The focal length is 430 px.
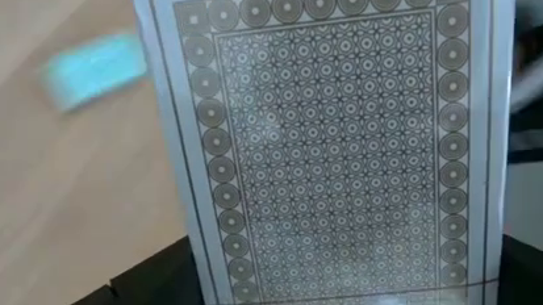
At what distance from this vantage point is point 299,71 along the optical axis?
80 mm

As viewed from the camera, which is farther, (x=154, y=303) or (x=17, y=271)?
(x=17, y=271)

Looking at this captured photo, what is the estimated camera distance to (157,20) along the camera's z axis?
3.16 inches

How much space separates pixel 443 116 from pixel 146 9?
2.30 inches

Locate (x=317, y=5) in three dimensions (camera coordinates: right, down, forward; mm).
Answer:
(8, -26, 77)

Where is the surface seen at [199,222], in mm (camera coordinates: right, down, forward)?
(-15, 15, 90)

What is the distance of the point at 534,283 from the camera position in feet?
0.248

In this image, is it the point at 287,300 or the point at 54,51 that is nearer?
the point at 287,300

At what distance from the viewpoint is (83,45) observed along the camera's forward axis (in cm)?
31.6

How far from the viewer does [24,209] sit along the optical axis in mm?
284

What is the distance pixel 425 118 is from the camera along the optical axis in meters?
0.080

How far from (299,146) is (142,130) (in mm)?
264

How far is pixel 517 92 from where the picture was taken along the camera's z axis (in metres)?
0.554

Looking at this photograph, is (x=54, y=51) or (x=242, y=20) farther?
(x=54, y=51)

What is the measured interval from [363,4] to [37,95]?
281 millimetres

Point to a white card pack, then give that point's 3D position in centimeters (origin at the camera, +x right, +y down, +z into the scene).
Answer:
[328,154], at (1.1, 0.0, 8.4)

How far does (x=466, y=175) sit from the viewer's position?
8.1cm
